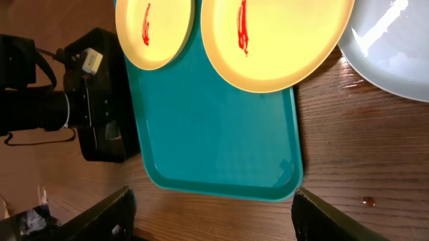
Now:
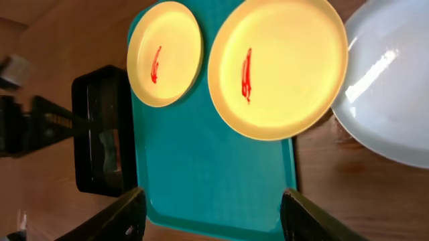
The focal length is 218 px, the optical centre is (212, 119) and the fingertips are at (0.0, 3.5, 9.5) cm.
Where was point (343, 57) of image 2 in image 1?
out of view
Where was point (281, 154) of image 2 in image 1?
[283, 106]
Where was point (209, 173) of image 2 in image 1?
[209, 134]
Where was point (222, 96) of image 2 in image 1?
[218, 50]
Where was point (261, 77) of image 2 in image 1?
[258, 25]
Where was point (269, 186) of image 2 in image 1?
[271, 142]
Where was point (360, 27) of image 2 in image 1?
out of view
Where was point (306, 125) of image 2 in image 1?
[308, 72]
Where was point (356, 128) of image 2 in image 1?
[368, 69]
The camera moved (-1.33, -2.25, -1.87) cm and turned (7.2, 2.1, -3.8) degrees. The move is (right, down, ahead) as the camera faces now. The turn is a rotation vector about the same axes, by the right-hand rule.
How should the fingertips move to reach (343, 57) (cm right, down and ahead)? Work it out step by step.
In image 1: out of view, so can't triangulate
Depth by eye: about 23.0 cm
Right of the camera: about 14.0 cm
Down from the camera: about -6.6 cm
Offset = (right, down, depth) - fingertips = (14.0, -6.6, 23.0) - (0.0, 3.5, 9.5) = (14.0, -10.1, 13.5) cm
Would the fingertips close on that exact spot? no
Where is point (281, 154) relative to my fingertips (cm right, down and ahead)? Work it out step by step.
In image 1: (283, 106)
Lens distortion: small
Without the rotation = (283, 106) rotated by (-7.2, -2.1, 3.8) degrees = (274, 138)
Shift in y = 138 - 154 = -16 px
Pixels from centre = 138 - 119 = 19 px
Depth = (focal length * move down - pixels from centre * move ahead) / shift = (218 * (-2.25) - 19 * (-1.87)) / (-16) = (-490.5 - (-35.53)) / (-16) = -454.97 / (-16) = 28.4 cm
Right of the camera = (x - centre x) * depth / focal length = (281 - 212) * 28.4 / 218 = 9.0 cm
Down from the camera = (y - centre y) * depth / focal length = (154 - 119) * 28.4 / 218 = 4.6 cm
Offset = (right, down, depth) - fingertips = (9.0, 4.6, 28.4) - (0.0, 3.5, 9.5) = (9.0, 1.1, 18.9) cm
Would the fingertips close on that exact spot? no
